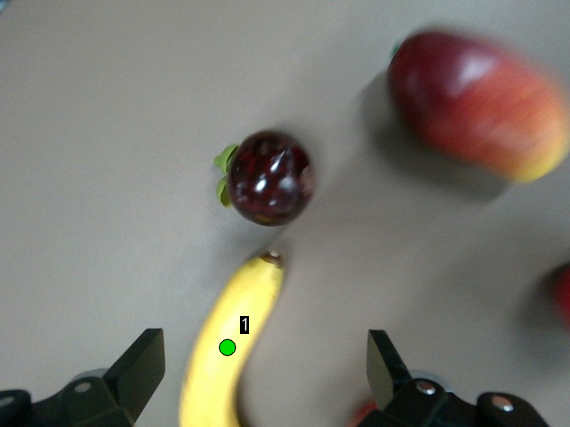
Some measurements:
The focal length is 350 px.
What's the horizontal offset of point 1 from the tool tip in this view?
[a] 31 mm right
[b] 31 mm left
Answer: b
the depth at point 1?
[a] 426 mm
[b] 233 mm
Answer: b
